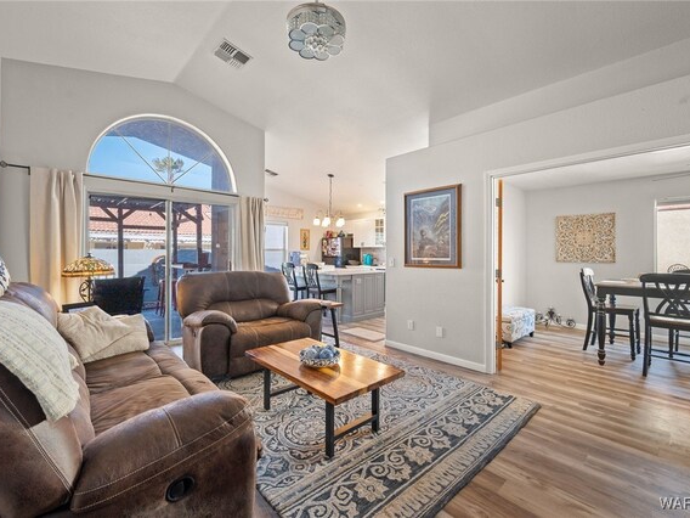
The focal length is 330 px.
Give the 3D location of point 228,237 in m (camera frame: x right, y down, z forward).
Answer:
(-1.77, -0.32, 4.93)

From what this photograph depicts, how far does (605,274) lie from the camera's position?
514 cm

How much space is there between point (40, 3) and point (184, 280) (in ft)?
8.45

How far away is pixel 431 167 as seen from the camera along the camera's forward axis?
3.81 m

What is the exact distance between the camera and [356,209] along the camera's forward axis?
910 cm

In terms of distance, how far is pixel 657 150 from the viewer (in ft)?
8.11

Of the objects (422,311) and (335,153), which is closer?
(422,311)

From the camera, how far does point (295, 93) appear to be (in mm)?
4039

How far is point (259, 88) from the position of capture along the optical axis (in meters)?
4.06

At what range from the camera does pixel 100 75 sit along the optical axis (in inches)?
148

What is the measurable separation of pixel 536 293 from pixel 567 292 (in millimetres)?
484

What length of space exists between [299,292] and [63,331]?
431cm

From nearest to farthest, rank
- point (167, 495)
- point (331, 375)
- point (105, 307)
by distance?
point (167, 495) < point (331, 375) < point (105, 307)

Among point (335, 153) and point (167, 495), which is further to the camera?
point (335, 153)

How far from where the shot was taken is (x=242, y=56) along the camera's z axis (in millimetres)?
3546

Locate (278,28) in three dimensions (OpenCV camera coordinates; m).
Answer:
(-0.64, -2.20, 3.11)

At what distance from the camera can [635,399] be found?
8.98 feet

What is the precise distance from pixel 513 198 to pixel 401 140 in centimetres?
233

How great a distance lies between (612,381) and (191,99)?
19.2 feet

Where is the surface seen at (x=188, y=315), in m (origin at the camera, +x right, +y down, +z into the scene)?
(-1.58, 0.57, 3.26)

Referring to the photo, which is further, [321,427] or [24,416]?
[321,427]

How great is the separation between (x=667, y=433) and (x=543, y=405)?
0.71 m

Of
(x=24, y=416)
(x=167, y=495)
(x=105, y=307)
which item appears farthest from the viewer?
(x=105, y=307)
